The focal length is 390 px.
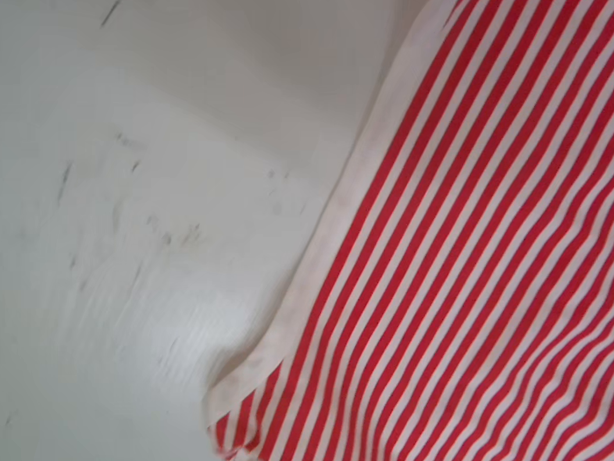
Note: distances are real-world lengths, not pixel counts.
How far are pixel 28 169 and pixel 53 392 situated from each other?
9.9 centimetres

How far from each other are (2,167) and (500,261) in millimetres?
223

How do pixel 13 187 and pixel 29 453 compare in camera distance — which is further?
pixel 29 453

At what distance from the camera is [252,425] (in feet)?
0.643

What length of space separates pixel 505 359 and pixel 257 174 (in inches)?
5.78

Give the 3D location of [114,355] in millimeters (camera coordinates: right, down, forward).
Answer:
(-91, 57, 195)

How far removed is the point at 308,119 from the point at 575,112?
11.8cm

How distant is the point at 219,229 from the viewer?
0.598 feet

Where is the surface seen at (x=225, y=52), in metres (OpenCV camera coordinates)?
(-0.032, -0.067, 0.171)

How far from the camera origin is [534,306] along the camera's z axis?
0.177m

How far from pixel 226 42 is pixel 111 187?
0.076 metres

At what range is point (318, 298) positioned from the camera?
0.604 feet

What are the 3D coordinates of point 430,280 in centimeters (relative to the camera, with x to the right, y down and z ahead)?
(6.0, 2.3, 17.9)

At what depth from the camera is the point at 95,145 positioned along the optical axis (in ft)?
0.591

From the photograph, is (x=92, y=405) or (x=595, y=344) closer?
(x=595, y=344)

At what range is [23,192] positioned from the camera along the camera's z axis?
0.609 ft

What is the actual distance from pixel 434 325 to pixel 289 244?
79 mm

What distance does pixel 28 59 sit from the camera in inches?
6.96

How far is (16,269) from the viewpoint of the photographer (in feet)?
0.627

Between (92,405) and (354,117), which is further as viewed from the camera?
(92,405)

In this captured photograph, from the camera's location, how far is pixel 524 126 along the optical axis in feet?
0.544
